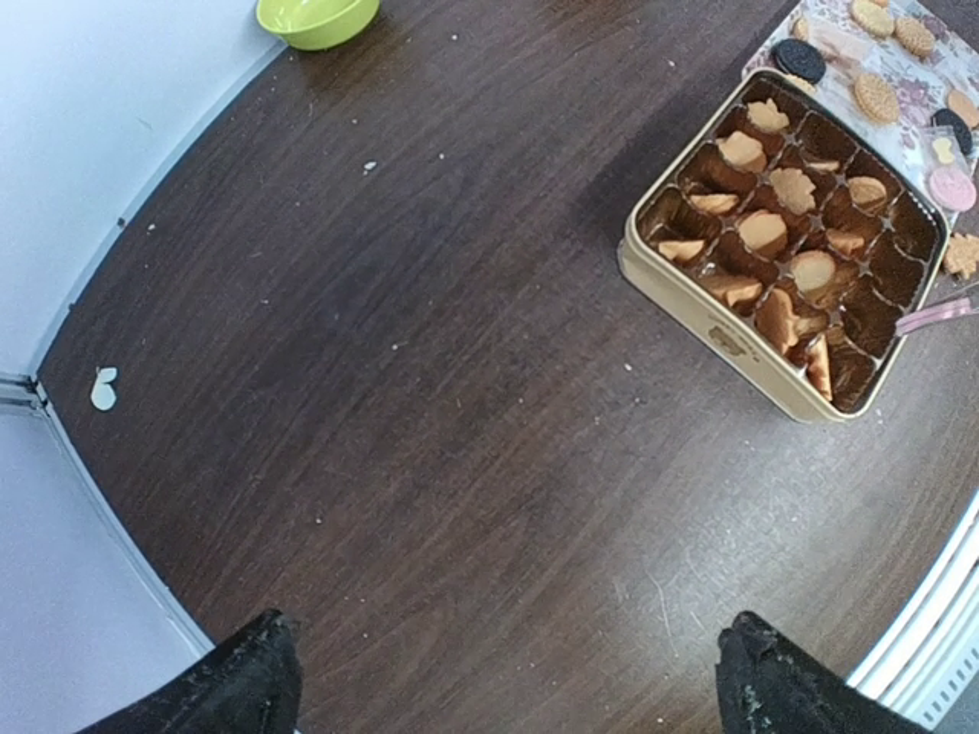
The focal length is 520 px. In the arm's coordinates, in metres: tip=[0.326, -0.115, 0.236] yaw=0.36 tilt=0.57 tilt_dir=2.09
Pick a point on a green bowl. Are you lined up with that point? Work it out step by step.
Green bowl: pixel (334, 19)
Spot straight below the gripper: (546, 517)
Error right in the image ≈ -0.154 m
Error up in the image ≈ 0.368 m
Image right, in the arm's axes = (cos(yaw), sin(yaw)) = (cos(0.36), sin(0.36)) = (0.936, 0.352)
Image up, in the arm's axes = (-sin(yaw), cos(yaw)) = (-0.352, 0.936)
Move = error right · image right + error up · image up = -0.154 · (0.936, 0.352) + 0.368 · (-0.352, 0.936) = (-0.274, 0.290) m
Goal = tip + move = (0.326, -0.115) + (-0.274, 0.290) = (0.052, 0.175) m
Distance to move = √((-0.274)² + 0.290²) = 0.399 m
Lined up (within 0.02 m)? 0.399 ≥ 0.02, so no
